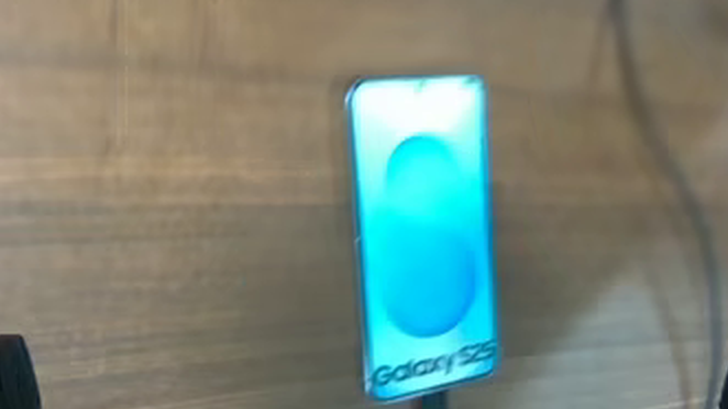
length of the phone @ [414, 115]:
0.146m
estimated depth of the phone @ [414, 115]:
0.333m
